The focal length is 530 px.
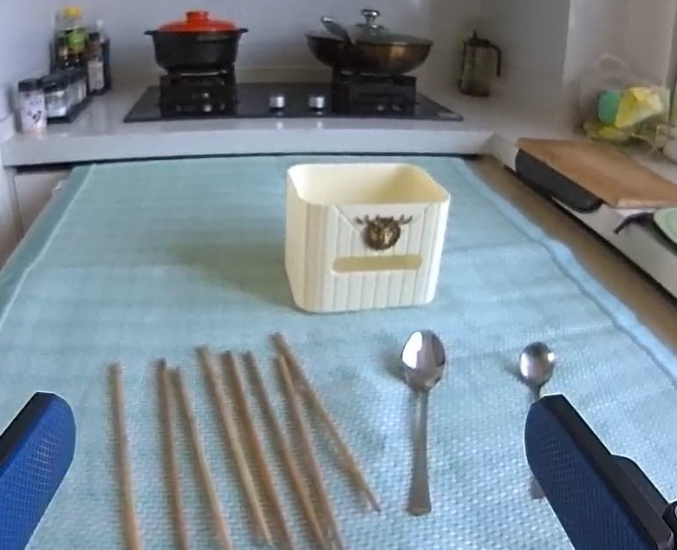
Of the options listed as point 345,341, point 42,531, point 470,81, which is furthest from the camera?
point 470,81

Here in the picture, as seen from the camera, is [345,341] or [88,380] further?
[345,341]

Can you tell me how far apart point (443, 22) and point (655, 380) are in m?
1.328

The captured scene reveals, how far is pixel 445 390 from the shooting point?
18.48 inches

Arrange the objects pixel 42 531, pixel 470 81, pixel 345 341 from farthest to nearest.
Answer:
pixel 470 81 > pixel 345 341 > pixel 42 531

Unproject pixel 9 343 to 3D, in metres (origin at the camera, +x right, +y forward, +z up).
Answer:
(-0.331, 0.467, -0.074)

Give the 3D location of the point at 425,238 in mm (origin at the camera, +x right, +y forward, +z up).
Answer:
(89, 542, 36)

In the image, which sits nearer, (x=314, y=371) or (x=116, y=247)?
(x=314, y=371)

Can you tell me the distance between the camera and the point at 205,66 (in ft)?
3.724

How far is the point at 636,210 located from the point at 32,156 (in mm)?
1071

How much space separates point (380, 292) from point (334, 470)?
22.8 centimetres

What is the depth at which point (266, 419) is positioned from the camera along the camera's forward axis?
42.2 cm

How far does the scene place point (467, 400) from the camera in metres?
0.457

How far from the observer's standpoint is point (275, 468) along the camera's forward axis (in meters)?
0.376

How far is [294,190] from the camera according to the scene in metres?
0.538

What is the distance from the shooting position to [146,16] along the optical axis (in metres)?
1.304

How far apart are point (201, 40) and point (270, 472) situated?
1.005m

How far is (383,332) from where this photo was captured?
0.539 metres

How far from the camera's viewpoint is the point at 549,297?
0.619 m

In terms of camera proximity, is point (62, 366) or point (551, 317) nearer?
point (62, 366)

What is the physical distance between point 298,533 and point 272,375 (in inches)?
6.71

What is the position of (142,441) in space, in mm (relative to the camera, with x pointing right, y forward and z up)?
(-151, 385, -133)

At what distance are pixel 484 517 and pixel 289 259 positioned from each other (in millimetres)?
349
